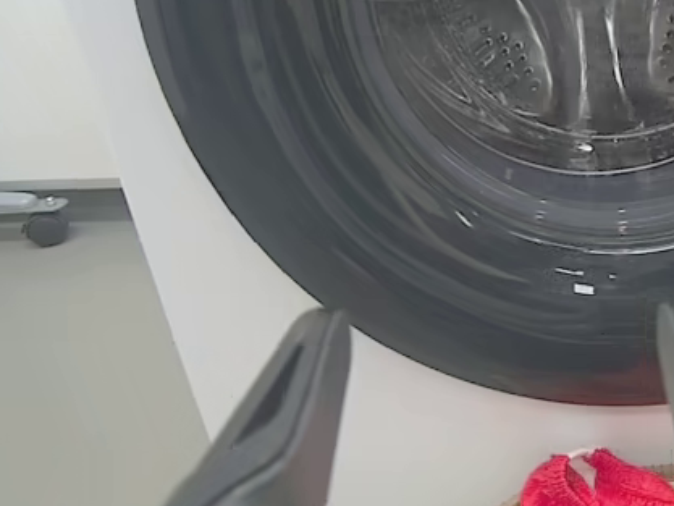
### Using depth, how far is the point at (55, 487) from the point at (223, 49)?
roughly 19.1 in

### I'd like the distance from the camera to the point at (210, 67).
roughly 16.5 in

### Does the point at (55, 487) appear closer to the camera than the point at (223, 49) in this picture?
no

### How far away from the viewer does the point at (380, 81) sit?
roughly 17.1 in

